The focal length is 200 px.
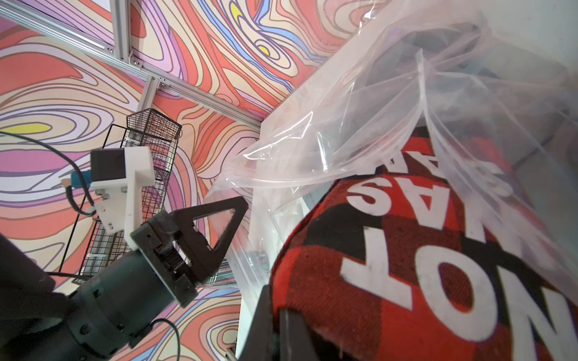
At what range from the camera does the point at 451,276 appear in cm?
7.7

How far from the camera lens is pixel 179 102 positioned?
0.692m

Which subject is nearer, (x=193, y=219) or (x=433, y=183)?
(x=433, y=183)

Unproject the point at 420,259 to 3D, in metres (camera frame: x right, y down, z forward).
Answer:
(0.056, 0.029, 0.080)

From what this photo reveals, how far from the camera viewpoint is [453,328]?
2.64 inches

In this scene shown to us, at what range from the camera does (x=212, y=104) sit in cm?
74.1

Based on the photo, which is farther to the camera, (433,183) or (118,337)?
(118,337)

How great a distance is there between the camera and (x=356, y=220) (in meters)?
0.095

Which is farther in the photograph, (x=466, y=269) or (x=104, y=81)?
(x=104, y=81)

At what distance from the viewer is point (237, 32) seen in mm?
525

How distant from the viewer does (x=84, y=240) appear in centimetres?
48.3

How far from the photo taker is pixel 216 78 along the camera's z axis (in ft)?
2.202

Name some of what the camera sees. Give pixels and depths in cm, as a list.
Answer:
- plaid shirt (406,265): 7.8 cm

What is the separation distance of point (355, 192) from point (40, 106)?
0.762 metres

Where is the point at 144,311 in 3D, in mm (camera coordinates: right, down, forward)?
(-107, 97, 160)

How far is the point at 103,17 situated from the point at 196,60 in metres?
0.227

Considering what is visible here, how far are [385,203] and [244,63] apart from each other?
2.050ft

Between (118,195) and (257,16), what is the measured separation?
0.490m
